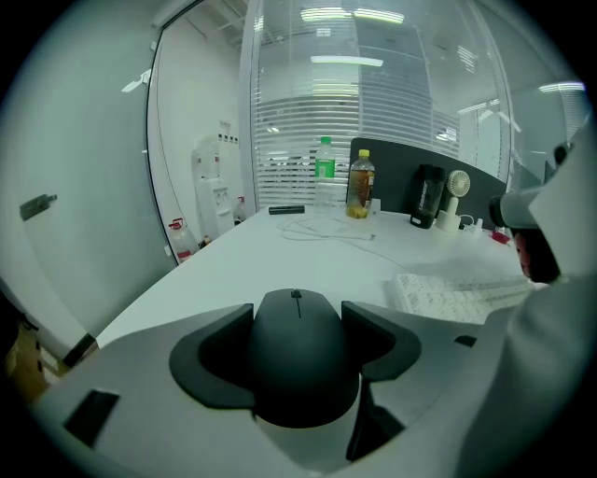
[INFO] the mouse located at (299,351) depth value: 6.2 centimeters
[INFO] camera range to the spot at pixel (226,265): 21.6 centimeters
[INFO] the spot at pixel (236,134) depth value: 189.3 centimeters
